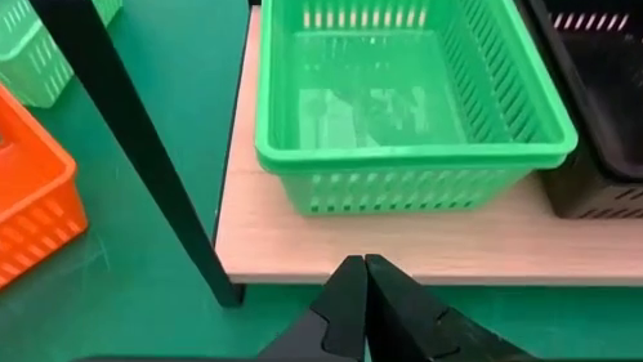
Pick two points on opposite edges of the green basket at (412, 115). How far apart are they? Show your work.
True size: about 11.0 cm
Opposite edges: (259, 89), (554, 89)
Size in the image = 554 - 259 = 295 px
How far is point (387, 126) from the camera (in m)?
0.22
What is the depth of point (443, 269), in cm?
18.6
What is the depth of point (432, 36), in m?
0.25
